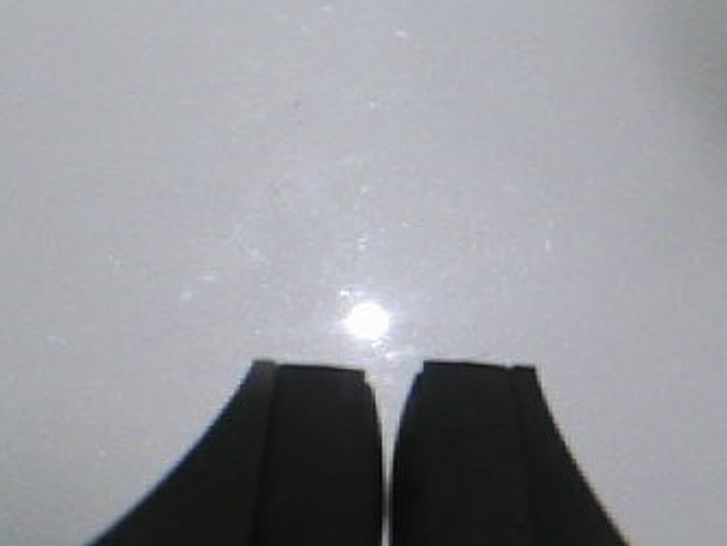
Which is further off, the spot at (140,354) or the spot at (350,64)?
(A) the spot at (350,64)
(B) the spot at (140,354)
(A) the spot at (350,64)
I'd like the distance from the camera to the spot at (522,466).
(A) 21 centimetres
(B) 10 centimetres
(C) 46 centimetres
(B) 10 centimetres
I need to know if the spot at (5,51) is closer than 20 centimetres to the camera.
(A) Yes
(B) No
(B) No
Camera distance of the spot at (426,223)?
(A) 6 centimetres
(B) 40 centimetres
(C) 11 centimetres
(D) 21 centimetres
(B) 40 centimetres
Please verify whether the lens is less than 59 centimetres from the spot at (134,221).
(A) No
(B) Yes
(B) Yes
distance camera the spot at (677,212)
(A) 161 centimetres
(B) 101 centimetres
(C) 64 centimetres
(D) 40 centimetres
(D) 40 centimetres
